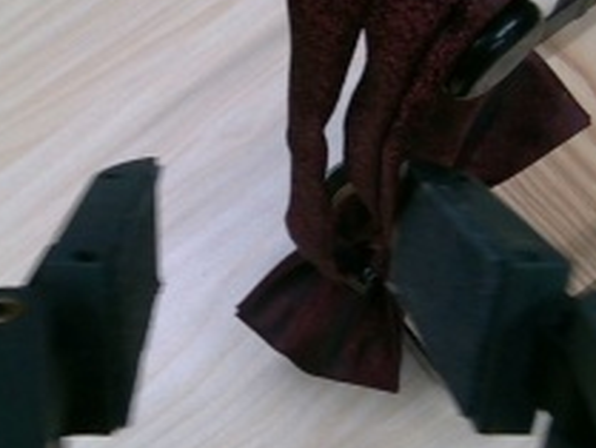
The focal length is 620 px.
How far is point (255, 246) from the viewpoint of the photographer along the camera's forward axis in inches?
10.42

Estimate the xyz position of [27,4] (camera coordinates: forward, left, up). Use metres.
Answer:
(0.320, 0.147, 0.120)

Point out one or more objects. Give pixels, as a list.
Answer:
- dark red bow tie (392,109)

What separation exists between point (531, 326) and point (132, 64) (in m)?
0.261

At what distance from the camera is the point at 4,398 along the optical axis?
60mm

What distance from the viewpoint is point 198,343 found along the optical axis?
0.254 meters

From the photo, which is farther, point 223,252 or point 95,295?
point 223,252

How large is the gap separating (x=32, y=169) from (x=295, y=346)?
0.161m

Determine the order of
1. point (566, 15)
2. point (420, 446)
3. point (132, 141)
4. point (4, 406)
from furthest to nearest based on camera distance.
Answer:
point (132, 141) > point (566, 15) > point (420, 446) > point (4, 406)

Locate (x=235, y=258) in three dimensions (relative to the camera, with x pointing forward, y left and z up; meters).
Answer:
(0.263, 0.027, -0.015)

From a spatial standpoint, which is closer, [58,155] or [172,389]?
[172,389]

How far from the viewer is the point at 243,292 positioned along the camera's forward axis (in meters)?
0.259

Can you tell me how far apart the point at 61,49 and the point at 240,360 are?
0.185 meters

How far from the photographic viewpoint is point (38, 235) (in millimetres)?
276

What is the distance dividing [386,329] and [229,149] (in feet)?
0.372

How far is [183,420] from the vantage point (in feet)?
0.803

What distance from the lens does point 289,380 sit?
0.246 m

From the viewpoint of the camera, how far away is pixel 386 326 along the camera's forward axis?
215 millimetres
